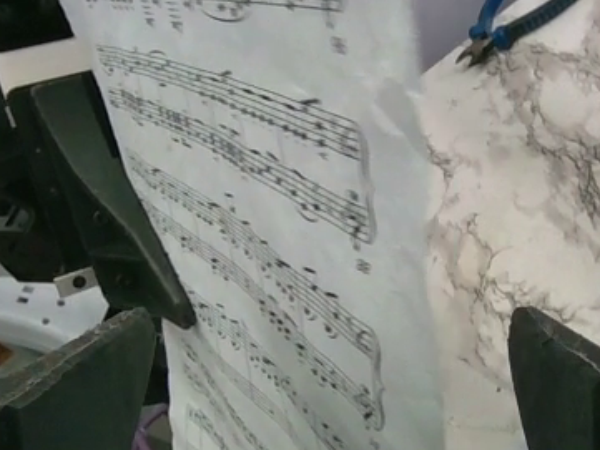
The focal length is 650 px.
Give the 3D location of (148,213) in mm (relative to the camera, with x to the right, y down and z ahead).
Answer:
(-57, -4, 253)

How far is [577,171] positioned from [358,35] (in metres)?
0.47

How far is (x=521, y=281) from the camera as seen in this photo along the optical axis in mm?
498

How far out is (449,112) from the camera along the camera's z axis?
0.69 metres

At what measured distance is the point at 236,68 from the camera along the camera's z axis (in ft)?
0.49

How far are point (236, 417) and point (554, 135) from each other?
44.2 centimetres

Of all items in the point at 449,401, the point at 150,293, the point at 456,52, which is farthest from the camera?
the point at 456,52

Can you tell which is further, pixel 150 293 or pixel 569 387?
pixel 150 293

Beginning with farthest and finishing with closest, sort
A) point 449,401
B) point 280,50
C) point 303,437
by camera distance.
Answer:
point 449,401
point 303,437
point 280,50

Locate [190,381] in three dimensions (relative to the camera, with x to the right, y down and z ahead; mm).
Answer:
(-49, 70, 294)

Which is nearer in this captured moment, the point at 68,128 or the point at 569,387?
the point at 569,387

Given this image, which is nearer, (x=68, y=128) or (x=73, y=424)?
(x=73, y=424)

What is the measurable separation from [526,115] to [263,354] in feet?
1.61

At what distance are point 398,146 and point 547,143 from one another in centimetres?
50.6

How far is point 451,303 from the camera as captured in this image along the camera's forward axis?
52.9 centimetres

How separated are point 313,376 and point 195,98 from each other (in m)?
0.08

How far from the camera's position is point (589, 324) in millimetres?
439

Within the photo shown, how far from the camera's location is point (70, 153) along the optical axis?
0.887 ft

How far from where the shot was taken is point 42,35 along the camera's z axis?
28.8 centimetres

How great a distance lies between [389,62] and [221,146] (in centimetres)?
7.4

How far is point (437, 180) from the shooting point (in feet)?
2.08

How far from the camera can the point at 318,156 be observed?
0.436ft

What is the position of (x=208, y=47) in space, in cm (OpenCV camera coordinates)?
(-2.1, -4.2, 15.8)
